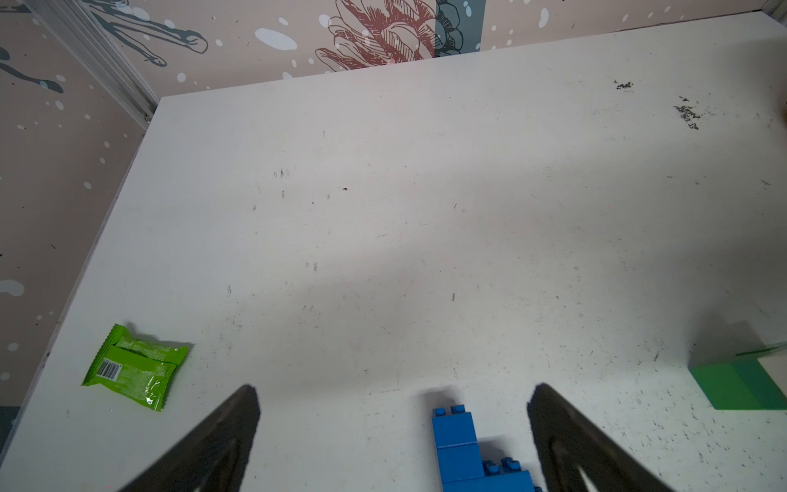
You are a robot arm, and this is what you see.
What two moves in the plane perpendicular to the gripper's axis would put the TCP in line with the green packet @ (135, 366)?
Left: 25 centimetres; down: 13 centimetres
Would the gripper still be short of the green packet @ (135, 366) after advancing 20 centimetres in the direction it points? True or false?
False
